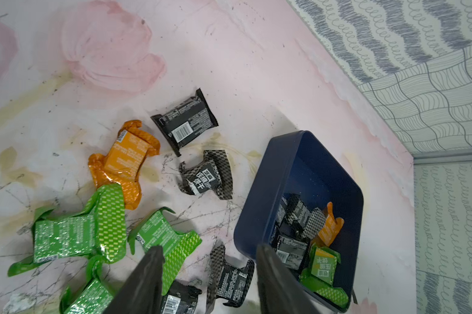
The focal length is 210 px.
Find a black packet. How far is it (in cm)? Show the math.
Pixel: (186, 122)
Endpoints: (164, 136), (210, 110)
Apparent size = sqrt((210 - 164)^2 + (136 - 110)^2) = 53 px
Actual size: about 7.0 cm
Depth = focal length * actual size / apparent size = 210 * 7.0 / 53 = 27.7 cm
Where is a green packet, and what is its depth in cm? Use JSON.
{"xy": [154, 232], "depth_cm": 21.1}
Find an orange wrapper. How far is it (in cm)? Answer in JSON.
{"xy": [115, 167], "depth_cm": 20.3}
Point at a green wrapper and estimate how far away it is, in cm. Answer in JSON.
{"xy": [82, 306], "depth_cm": 17.2}
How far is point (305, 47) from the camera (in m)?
0.453
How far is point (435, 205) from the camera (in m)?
0.644
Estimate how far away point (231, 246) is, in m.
0.275
